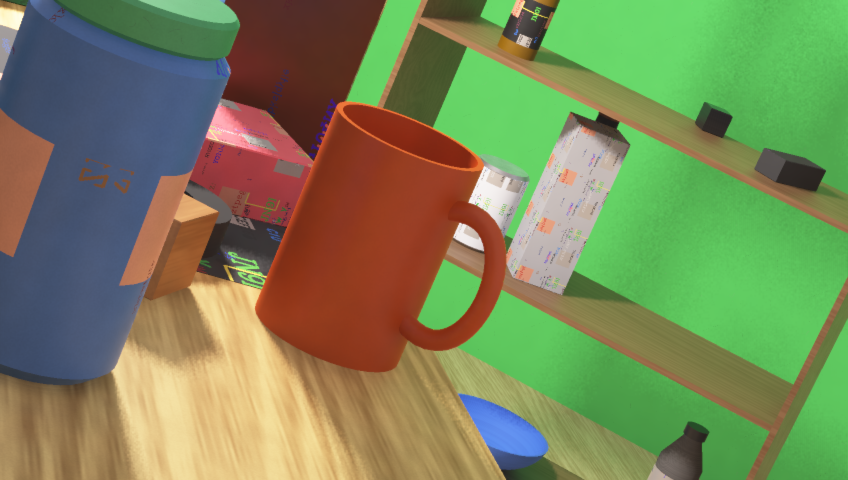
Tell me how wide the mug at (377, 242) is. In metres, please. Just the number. 0.102
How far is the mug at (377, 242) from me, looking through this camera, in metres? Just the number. 0.817
